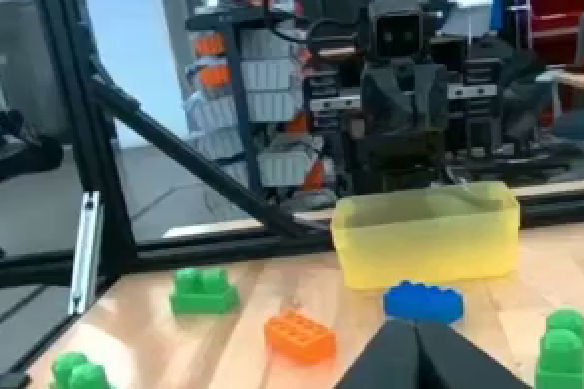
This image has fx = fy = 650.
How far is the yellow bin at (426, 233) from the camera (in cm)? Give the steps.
True size: about 17.0 cm
Edges: (335, 245), (519, 225)
Size in pixels = sqrt((519 - 335)^2 + (245 - 225)^2) = 185 px
Depth = focal length * true size / size in pixels = 650 * 17.0 / 185 = 59.7 cm
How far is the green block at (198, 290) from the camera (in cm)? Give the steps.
True size: about 6.4 cm
Edges: (173, 290), (237, 290)
Size in pixels = 237 - 173 = 64 px
Depth = focal length * true size / size in pixels = 650 * 6.4 / 64 = 65.0 cm
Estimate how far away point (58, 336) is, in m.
0.629
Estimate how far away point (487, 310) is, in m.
0.549
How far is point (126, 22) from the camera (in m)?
4.813
